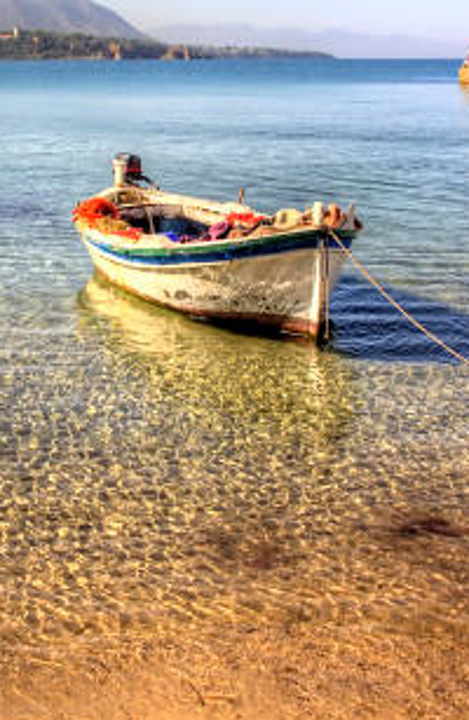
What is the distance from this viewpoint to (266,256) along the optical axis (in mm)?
12671

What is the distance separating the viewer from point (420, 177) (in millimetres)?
30643

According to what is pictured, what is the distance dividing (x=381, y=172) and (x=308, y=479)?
25.6m

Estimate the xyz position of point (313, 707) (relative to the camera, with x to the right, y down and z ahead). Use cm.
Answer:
(53, 234, 590)

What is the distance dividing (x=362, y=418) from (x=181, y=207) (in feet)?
28.0

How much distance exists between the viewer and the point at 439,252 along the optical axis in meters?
18.9

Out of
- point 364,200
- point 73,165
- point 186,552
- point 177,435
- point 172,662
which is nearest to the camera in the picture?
point 172,662

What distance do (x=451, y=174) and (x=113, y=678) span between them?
28752 mm

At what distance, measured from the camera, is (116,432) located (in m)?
10.0

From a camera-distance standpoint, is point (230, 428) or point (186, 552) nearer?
point (186, 552)

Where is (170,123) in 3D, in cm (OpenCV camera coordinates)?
(-494, -1818, 5803)

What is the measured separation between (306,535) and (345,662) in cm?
174

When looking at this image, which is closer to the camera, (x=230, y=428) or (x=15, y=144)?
(x=230, y=428)

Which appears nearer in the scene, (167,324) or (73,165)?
(167,324)

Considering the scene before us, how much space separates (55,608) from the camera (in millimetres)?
6850

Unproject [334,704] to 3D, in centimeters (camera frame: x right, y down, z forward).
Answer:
(68, 233, 593)

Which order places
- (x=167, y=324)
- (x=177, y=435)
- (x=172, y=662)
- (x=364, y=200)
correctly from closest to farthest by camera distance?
(x=172, y=662) → (x=177, y=435) → (x=167, y=324) → (x=364, y=200)

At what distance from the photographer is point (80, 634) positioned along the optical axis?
6.56m

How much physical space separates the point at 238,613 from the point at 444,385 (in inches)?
231

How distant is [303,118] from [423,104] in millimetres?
21073

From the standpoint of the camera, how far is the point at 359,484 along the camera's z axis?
29.4 ft

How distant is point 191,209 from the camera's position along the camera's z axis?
17.2 meters

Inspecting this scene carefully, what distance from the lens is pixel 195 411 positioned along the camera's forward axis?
10.8 meters
